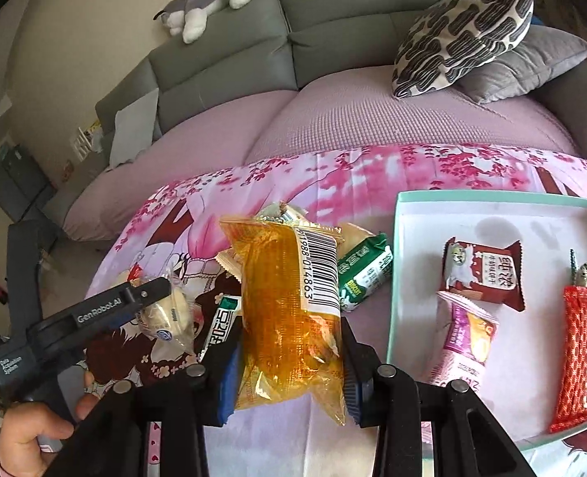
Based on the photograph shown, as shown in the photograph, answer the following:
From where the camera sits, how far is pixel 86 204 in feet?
3.193

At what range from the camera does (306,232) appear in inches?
4.63

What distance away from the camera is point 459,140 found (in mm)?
307

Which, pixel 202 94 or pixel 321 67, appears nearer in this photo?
pixel 321 67

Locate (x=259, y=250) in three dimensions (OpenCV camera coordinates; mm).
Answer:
(-15, 5, 113)

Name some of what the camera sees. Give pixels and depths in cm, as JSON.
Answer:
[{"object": "sofa", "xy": [222, 61], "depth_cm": 86.2}, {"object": "tray", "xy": [407, 230], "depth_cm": 23.8}, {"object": "teal-rimmed box", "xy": [394, 279], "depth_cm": 18.0}, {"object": "green packet", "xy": [366, 277], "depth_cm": 18.9}]

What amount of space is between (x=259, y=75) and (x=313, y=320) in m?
1.007

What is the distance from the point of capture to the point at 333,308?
100 mm

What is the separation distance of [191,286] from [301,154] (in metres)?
0.269

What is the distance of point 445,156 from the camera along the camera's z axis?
0.286 m

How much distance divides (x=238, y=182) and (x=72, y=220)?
136.3 centimetres

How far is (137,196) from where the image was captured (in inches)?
27.79

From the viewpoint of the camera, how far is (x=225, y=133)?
0.663m

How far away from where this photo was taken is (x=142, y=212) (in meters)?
0.474

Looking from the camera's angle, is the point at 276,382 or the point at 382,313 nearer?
the point at 276,382

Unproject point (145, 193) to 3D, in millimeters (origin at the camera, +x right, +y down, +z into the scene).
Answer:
(-454, -146, 678)

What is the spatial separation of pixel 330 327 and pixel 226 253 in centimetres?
18.3

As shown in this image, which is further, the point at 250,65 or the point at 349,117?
the point at 250,65
